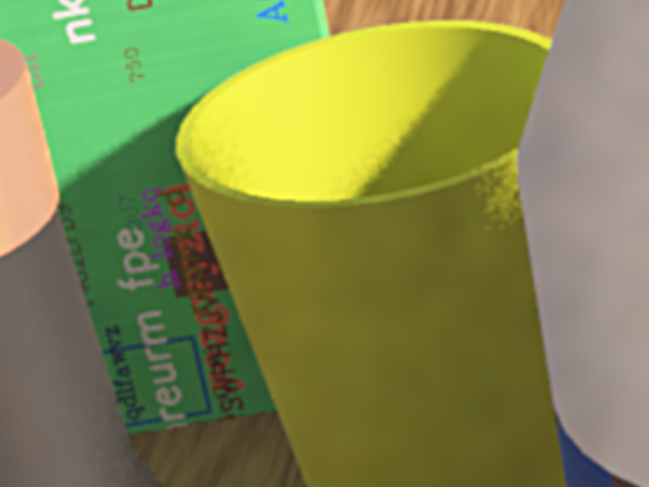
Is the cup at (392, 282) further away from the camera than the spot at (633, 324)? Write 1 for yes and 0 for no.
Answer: 1
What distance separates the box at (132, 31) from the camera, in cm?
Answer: 63.1
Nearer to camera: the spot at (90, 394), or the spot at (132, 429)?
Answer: spot at (90, 394)
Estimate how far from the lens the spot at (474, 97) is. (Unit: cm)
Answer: 62.8
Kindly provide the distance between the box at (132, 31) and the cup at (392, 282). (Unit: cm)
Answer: 10.7
